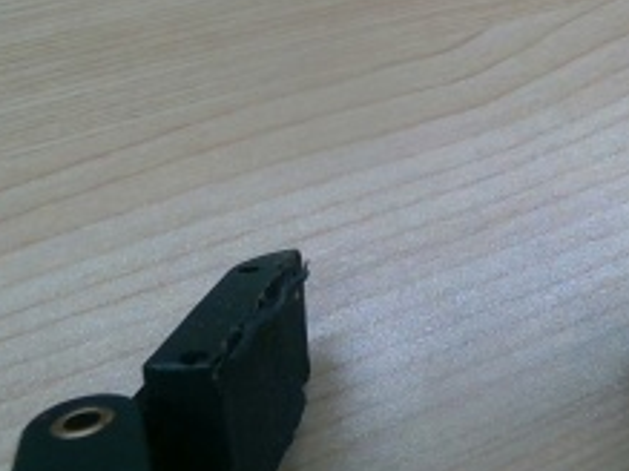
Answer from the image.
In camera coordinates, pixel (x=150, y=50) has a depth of 0.158 metres.
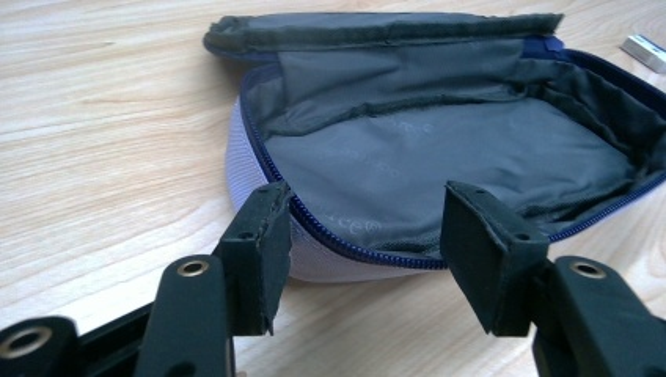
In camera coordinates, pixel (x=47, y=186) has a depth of 0.151 metres.
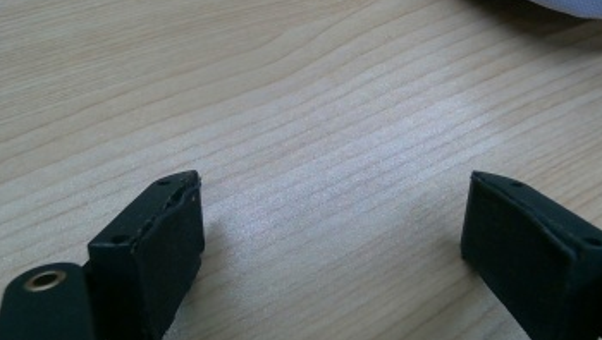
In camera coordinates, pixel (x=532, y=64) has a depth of 0.141 metres.
